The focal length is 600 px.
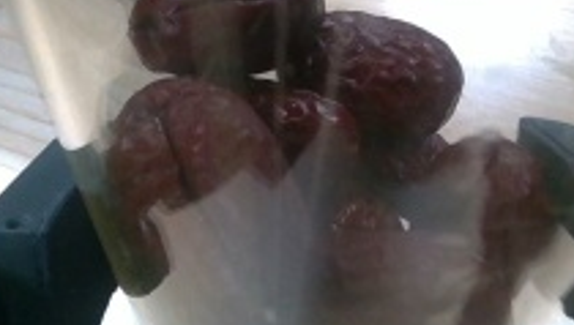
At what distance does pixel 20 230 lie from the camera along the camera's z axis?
66 millimetres

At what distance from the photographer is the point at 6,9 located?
0.621ft

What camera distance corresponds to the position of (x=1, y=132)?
0.548ft

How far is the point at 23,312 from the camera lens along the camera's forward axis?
0.069 m

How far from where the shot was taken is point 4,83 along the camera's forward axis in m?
0.178

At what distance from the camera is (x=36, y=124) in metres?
0.169

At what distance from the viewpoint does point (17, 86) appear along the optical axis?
177mm

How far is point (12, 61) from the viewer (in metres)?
0.184
